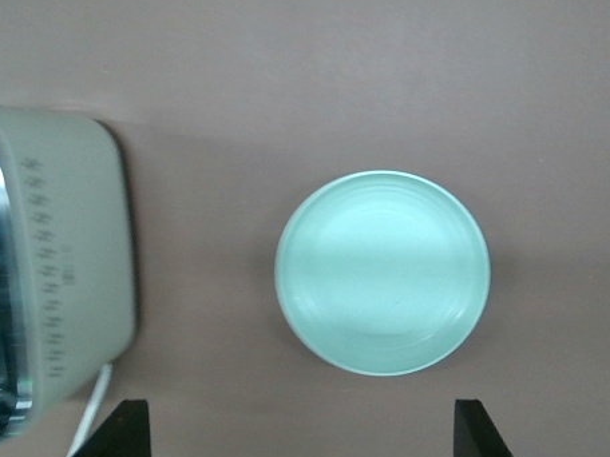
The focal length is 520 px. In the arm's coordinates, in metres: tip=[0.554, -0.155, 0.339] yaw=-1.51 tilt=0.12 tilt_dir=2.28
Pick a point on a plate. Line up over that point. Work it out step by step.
Plate: at (383, 257)
Going straight down, the gripper lands at: (358, 223)
Offset right in the image ≈ 0.024 m
Offset up in the image ≈ -0.033 m
Image right, in the arm's axes = (cos(yaw), sin(yaw)) = (cos(-1.51), sin(-1.51)) = (0.061, -0.998)
Image up, in the arm's axes = (-sin(yaw), cos(yaw)) = (0.998, 0.061)
Move = offset right × image right + offset up × image up = 0.024 × (0.061, -0.998) + (-0.033) × (0.998, 0.061) = (-0.031, -0.026) m
Target = tip + move = (0.554, -0.155) + (-0.031, -0.026) = (0.523, -0.181) m
Length of the move = √((-0.031)² + (-0.026)²) = 0.040 m
Lined up before the move (within 0.02 m)? 0.040 ≥ 0.02, so no
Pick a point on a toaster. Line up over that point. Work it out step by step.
Toaster: at (20, 286)
Going straight down, the gripper lands at: (358, 223)
Offset right in the image ≈ -0.225 m
Offset up in the image ≈ -0.013 m
Image right, in the arm's axes = (cos(yaw), sin(yaw)) = (cos(-1.51), sin(-1.51)) = (0.061, -0.998)
Image up, in the arm's axes = (-sin(yaw), cos(yaw)) = (0.998, 0.061)
Move = offset right × image right + offset up × image up = -0.225 × (0.061, -0.998) + (-0.013) × (0.998, 0.061) = (-0.027, 0.224) m
Target = tip + move = (0.554, -0.155) + (-0.027, 0.224) = (0.527, 0.069) m
Length of the move = √((-0.027)² + 0.224²) = 0.226 m
Lined up before the move (within 0.02 m)? 0.226 ≥ 0.02, so no
